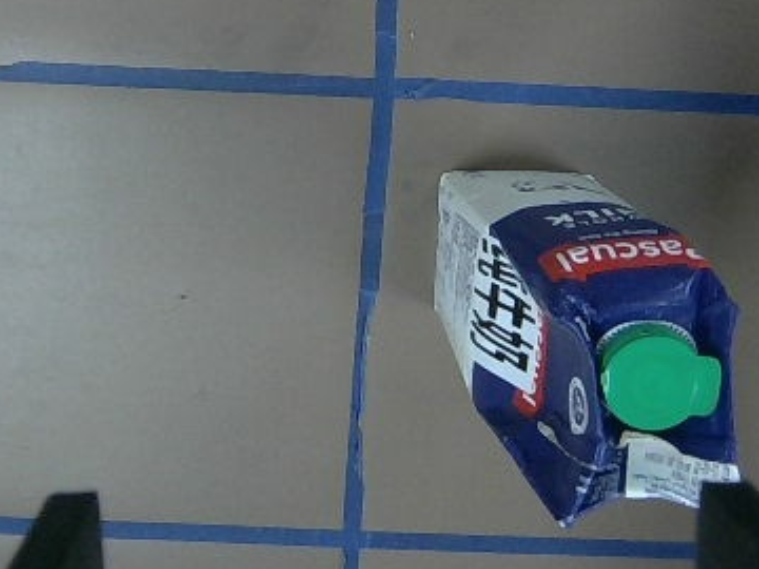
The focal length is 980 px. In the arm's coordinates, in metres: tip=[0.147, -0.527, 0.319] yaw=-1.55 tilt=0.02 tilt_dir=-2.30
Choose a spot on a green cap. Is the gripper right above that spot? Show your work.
Green cap: at (660, 384)
Spot straight below the gripper: (338, 190)
Error right in the image: about 0.092 m
Error up in the image: about -0.032 m
Image right, in the arm's axes = (cos(yaw), sin(yaw)) = (cos(-1.55), sin(-1.55)) = (0.021, -1.000)
Image up, in the arm's axes = (-sin(yaw), cos(yaw)) = (1.000, 0.021)
Move = error right * image right + error up * image up = 0.092 * (0.021, -1.000) + (-0.032) * (1.000, 0.021) = (-0.030, -0.093) m
New position = tip + move = (0.147, -0.527) + (-0.030, -0.093) = (0.117, -0.620) m
Distance to move = sqrt((-0.030)^2 + (-0.093)^2) = 0.098 m
Lined up (within 0.02 m)? 0.098 >= 0.02, so no
